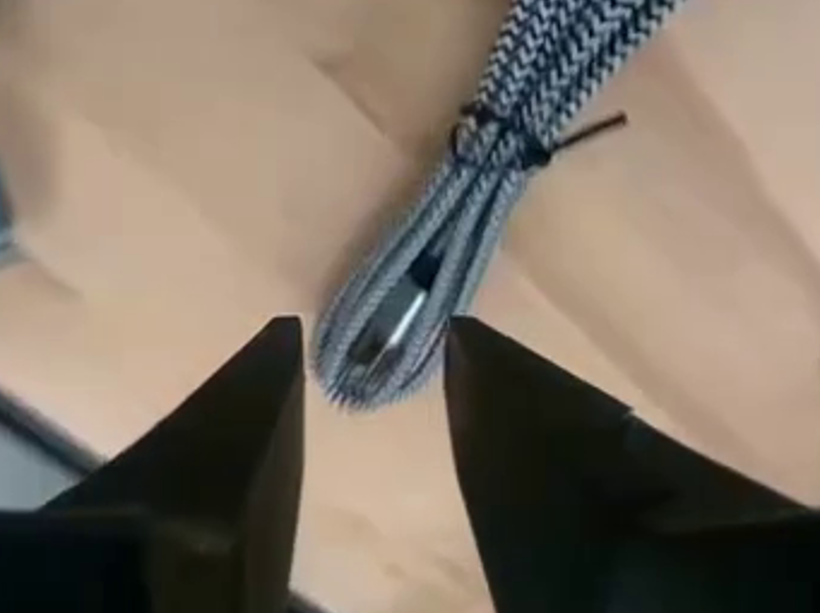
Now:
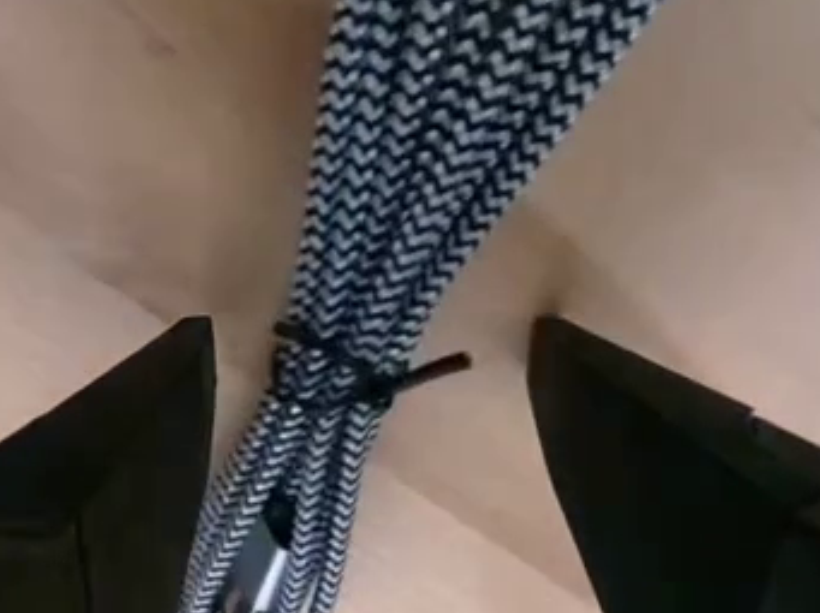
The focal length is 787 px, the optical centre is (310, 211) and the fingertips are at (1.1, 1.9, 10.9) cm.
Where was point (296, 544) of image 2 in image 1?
[436, 288]
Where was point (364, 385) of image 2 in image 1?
[524, 154]
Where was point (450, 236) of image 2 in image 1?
[618, 37]
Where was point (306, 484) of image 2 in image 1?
[457, 234]
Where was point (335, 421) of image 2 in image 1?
[492, 184]
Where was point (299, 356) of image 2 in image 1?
[475, 132]
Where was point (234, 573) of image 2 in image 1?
[375, 319]
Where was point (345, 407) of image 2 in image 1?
[502, 173]
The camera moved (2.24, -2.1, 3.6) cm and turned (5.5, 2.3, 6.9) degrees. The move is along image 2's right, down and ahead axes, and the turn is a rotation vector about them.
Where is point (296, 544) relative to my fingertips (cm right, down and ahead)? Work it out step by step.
Match in image 1: (436, 288)
Lens distortion: small
Corrected for the turn = (436, 288) rotated by (-5.5, -2.3, -6.9) degrees = (418, 350)
Shift in y = 350 - 544 = -194 px
Pixels from centre = 350 - 211 = 139 px
Depth = (focal length · move down - pixels from centre · move ahead) / shift = (787 · (-2.1) - 139 · 3.6) / (-194) = (-1652.7 - 500.4) / (-194) = -2153.1 / (-194) = 11.1 cm
Right of the camera = (x - centre x) · depth / focal length = (296 - 310) · 11.1 / 787 = -0.2 cm
Down from the camera = (y - centre y) · depth / focal length = (544 - 211) · 11.1 / 787 = 4.7 cm
Offset = (right, down, depth) - fingertips = (-0.2, 4.7, 11.1) - (1.1, 1.9, 10.9) = (-1.3, 2.8, 0.2) cm
Would the fingertips close on that exact spot? no
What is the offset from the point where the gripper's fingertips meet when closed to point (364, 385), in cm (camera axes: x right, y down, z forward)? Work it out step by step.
Match in image 1: (524, 154)
Lens distortion: small
Corrected for the turn = (524, 154) rotated by (-5.5, -2.3, -6.9) degrees = (486, 207)
Shift in y = 207 - 385 = -178 px
Pixels from centre = 207 - 211 = -4 px
Depth = (focal length · move down - pixels from centre · move ahead) / shift = (787 · (-2.1) - (-4) · 3.6) / (-178) = (-1652.7 - (-14.4)) / (-178) = -1638.3 / (-178) = 9.2 cm
Right of the camera = (x - centre x) · depth / focal length = (364 - 310) · 9.2 / 787 = 0.6 cm
Down from the camera = (y - centre y) · depth / focal length = (385 - 211) · 9.2 / 787 = 2.0 cm
Offset = (right, down, depth) - fingertips = (0.6, 2.0, 9.2) - (1.1, 1.9, 10.9) = (-0.5, 0.1, -1.7) cm
Would the fingertips close on that exact spot? yes
